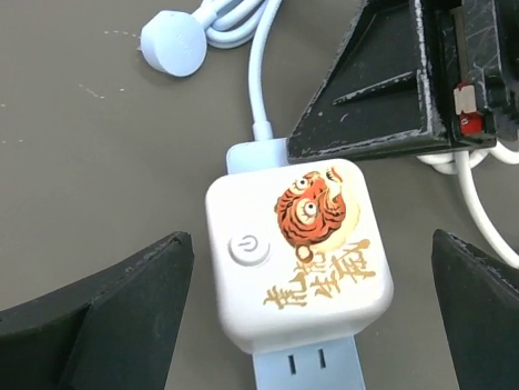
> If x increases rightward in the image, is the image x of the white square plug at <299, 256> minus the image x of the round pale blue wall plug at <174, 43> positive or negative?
positive
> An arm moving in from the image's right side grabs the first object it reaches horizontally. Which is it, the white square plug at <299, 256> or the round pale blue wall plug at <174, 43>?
the white square plug
